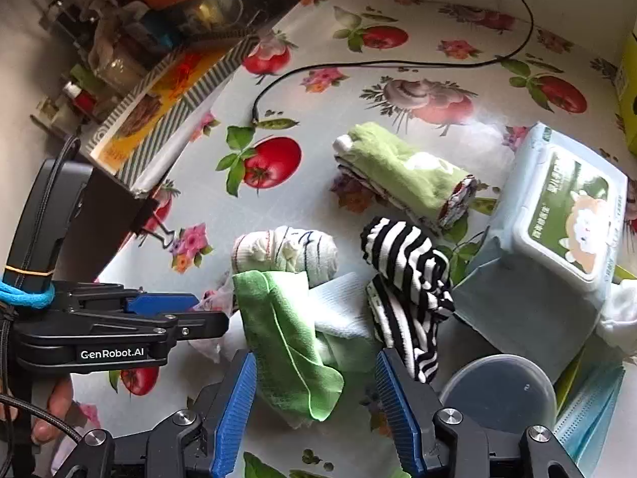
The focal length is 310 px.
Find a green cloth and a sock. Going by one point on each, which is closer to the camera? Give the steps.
Green cloth: at (295, 380), depth ~ 18.1 cm
Sock: at (284, 248), depth ~ 21.6 cm
Comparison: 18.1 < 21.6
Closer: green cloth
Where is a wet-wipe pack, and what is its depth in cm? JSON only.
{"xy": [532, 291], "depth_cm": 14.8}
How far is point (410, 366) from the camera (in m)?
0.16
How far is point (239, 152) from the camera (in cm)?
32.9
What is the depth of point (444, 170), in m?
0.21
